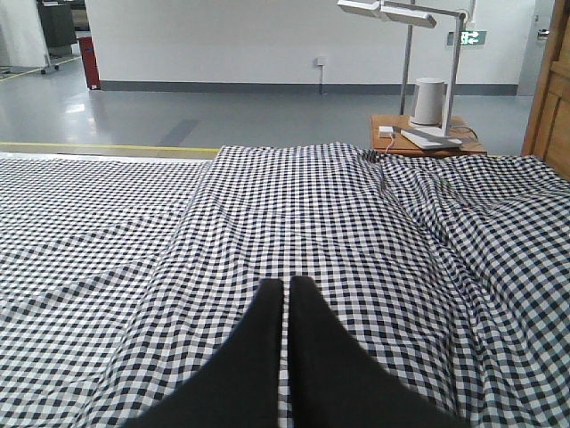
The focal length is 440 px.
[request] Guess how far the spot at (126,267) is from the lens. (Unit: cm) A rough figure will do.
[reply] 94 cm
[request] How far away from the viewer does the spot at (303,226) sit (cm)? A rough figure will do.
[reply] 94 cm
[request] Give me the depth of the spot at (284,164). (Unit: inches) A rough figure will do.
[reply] 50 in
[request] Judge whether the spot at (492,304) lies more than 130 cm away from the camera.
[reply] no
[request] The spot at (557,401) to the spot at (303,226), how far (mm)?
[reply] 522 mm
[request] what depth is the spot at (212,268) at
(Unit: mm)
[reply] 812 mm
